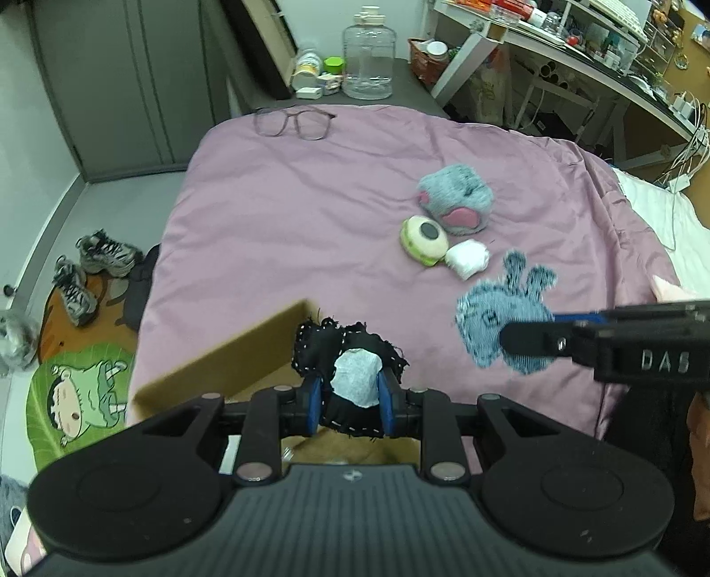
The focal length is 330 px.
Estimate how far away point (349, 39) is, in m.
0.553
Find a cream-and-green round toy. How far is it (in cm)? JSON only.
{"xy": [424, 240], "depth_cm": 37.4}
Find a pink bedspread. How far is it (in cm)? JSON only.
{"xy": [289, 213], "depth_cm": 40.3}
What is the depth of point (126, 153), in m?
1.034
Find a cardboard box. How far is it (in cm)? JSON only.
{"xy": [231, 360], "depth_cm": 23.5}
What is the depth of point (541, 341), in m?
0.131
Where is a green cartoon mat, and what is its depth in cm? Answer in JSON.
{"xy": [76, 395], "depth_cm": 64.4}
